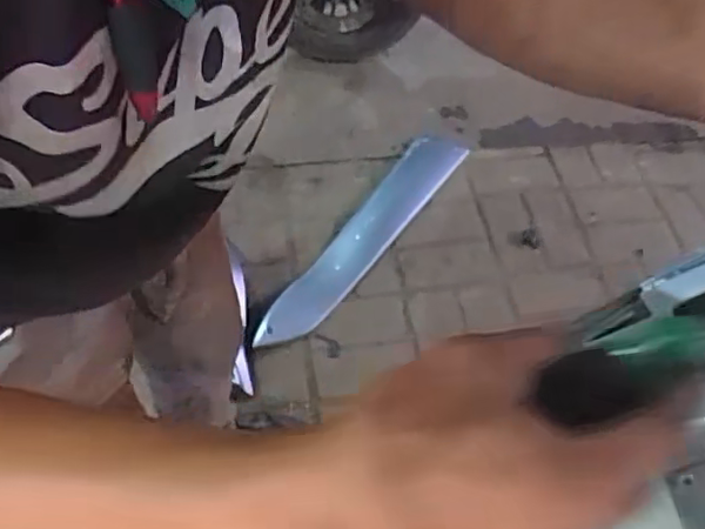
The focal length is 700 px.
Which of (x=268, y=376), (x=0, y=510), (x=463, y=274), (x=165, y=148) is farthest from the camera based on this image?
(x=463, y=274)

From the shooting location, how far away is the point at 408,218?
5.114 ft

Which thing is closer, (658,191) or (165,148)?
(165,148)

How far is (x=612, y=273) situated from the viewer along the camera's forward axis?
1474 millimetres

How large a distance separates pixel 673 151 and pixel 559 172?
0.934 ft

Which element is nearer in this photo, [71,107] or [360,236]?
[71,107]

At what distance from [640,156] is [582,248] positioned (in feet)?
1.062

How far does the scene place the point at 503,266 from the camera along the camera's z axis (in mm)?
1510

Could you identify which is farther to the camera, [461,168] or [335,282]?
[461,168]

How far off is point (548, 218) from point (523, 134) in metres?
0.235

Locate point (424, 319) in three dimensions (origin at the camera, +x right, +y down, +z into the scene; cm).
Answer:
(14.9, 11.3, 144.2)

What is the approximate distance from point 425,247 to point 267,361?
430 millimetres

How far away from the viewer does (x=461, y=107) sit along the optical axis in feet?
5.552

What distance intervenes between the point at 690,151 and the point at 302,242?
970 mm

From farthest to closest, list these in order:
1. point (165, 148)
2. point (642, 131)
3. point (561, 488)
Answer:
point (642, 131) > point (165, 148) > point (561, 488)

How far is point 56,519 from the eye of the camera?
222mm

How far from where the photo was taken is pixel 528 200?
5.250 ft

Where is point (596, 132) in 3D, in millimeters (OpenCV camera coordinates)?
(590, -320, 1694)

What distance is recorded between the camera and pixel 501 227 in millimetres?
1560

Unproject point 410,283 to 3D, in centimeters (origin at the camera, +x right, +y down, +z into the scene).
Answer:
(12.3, 4.1, 148.1)

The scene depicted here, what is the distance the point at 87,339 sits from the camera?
1.750ft

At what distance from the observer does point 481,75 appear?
1.721 metres

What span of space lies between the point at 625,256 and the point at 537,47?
4.029 feet
